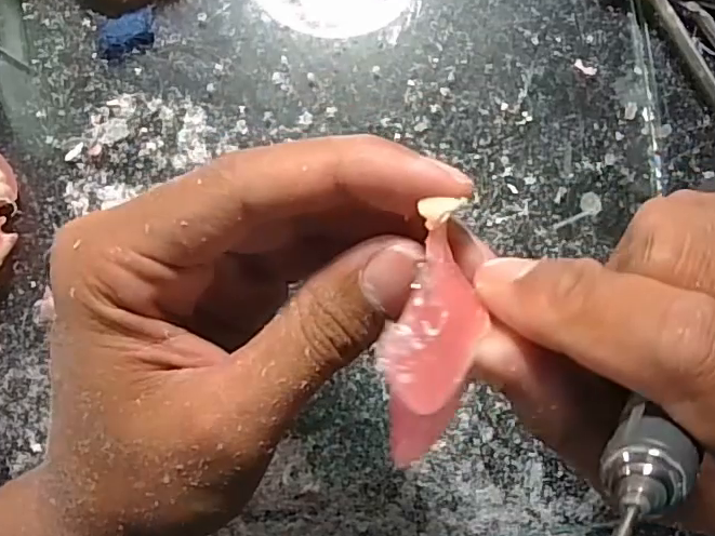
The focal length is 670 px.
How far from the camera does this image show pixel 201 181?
5.01 inches

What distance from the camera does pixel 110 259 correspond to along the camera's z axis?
129mm

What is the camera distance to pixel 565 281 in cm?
11.2

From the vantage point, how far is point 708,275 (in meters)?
0.10

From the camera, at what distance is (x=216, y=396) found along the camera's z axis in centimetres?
13.1

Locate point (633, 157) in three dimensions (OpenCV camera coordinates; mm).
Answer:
(112, -45, 250)

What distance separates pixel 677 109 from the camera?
0.25 metres

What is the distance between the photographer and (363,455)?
249mm

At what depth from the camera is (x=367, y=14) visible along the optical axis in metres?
0.67

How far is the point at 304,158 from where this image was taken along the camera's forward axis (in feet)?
0.41
